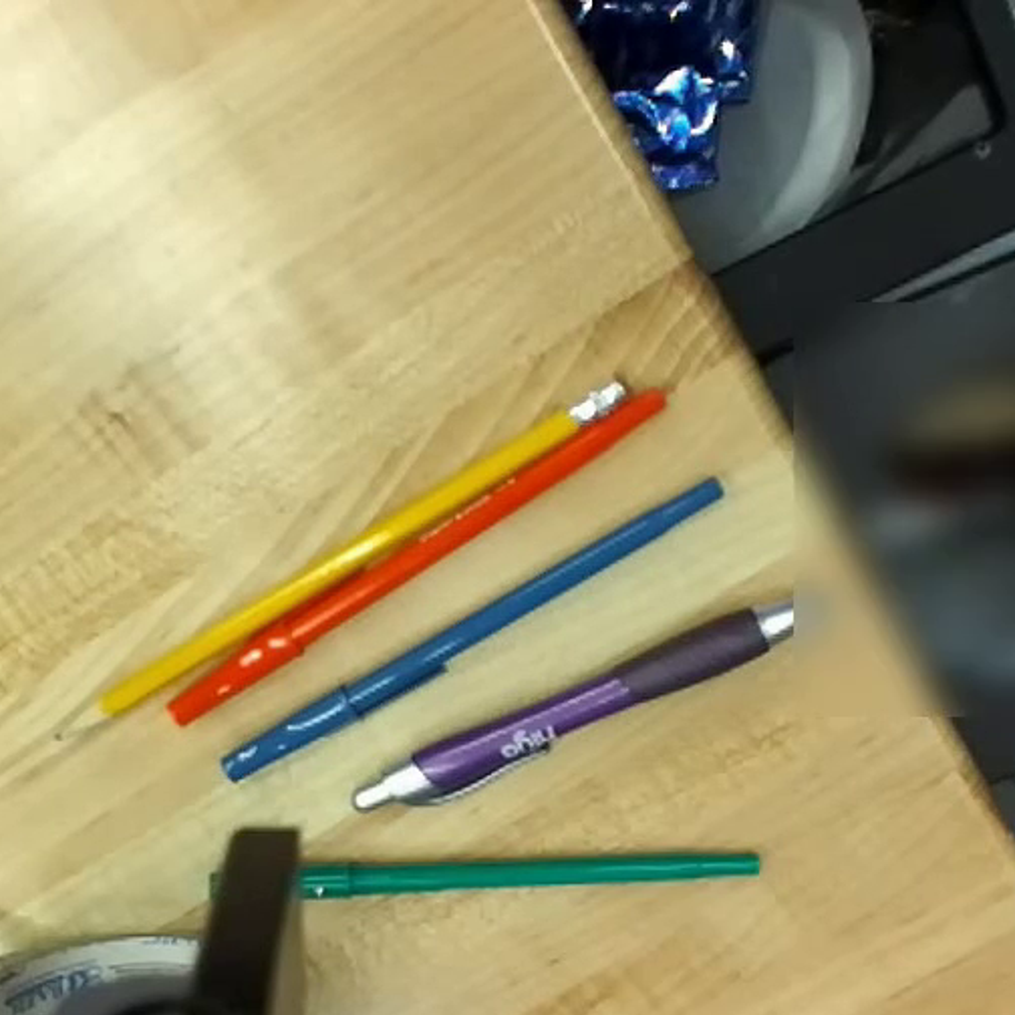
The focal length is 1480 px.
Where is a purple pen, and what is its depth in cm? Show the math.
Pixel: (728, 641)
Endpoints: (355, 809), (793, 615)
Apparent size = √((793 - 355)² + (809 - 615)²) = 479 px
True size ≈ 12.7 cm
Distance = focal length × true size / apparent size = 1480 × 12.7 / 479 = 39.2 cm
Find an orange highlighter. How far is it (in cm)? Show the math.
Pixel: (280, 641)
Endpoints: (172, 714), (659, 391)
Apparent size = √((659 - 172)² + (714 - 391)²) = 584 px
True size ≈ 15.2 cm
Distance = focal length × true size / apparent size = 1480 × 15.2 / 584 = 38.5 cm
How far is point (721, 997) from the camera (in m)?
0.431
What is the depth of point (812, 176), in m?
0.850
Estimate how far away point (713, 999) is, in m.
0.431
